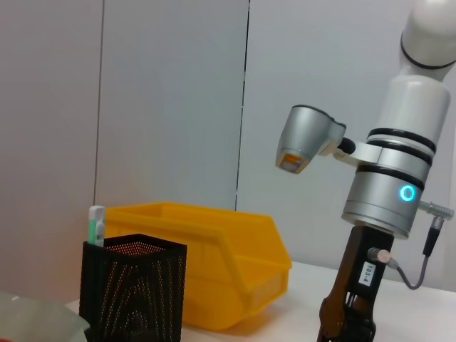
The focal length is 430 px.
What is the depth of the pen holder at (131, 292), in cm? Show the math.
Real size ≈ 9.7 cm
Edges: (80, 285), (183, 292)
Size in pixels = sqrt((183 - 80)^2 + (292 - 285)^2) = 103 px
Depth = focal length * real size / size in pixels = 430 * 9.7 / 103 = 40.5 cm
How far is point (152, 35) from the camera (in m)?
0.65
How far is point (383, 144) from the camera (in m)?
0.40
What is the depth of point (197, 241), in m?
0.48
